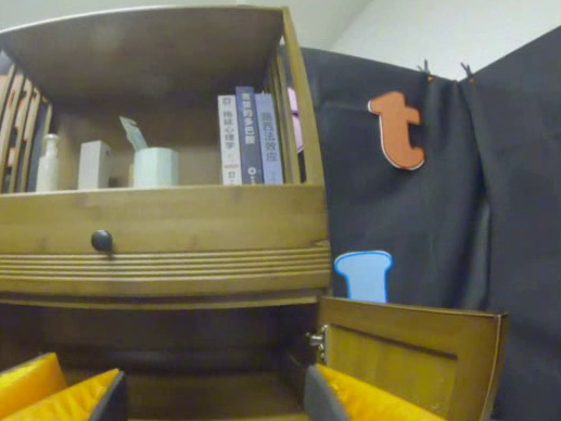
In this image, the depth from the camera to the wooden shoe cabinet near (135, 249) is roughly 34.4 cm.
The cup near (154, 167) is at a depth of 50.5 cm.
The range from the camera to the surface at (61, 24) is 50.4 cm.
